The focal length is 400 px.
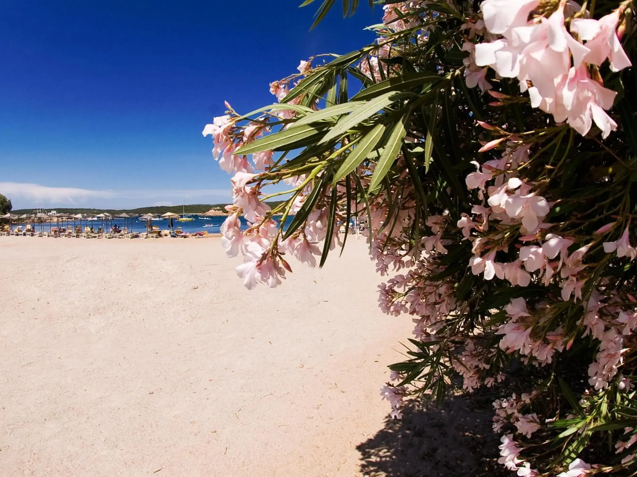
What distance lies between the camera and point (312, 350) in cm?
445

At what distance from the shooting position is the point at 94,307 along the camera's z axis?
5.87 metres

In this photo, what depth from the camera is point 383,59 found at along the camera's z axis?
130 cm

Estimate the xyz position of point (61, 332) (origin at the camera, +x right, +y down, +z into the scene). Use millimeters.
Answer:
(-3388, 1238, 5181)

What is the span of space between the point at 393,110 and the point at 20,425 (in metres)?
3.96

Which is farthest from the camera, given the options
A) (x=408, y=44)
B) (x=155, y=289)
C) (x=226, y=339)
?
(x=155, y=289)

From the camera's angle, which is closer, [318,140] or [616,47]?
[616,47]

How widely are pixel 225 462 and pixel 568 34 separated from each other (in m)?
3.04

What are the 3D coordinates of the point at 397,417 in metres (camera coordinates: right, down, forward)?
(0.46, 1.04, 2.34)

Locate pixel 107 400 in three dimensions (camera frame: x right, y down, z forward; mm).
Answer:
(-1918, 1473, 3595)

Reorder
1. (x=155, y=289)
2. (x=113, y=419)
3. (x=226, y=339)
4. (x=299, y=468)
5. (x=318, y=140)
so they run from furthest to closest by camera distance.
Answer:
(x=155, y=289)
(x=226, y=339)
(x=113, y=419)
(x=299, y=468)
(x=318, y=140)

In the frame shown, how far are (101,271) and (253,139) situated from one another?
7206mm

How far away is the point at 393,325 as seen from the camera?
5.14m

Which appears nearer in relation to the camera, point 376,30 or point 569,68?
point 569,68

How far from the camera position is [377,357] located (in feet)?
13.7

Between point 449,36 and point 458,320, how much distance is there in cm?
112

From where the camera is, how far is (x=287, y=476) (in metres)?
2.58

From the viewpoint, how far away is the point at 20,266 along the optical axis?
7.42m

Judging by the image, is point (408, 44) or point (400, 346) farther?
point (400, 346)

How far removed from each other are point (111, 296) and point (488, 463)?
578cm

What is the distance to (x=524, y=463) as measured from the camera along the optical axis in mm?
1629

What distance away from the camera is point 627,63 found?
0.45 metres

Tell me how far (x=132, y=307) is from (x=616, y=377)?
6.00 metres
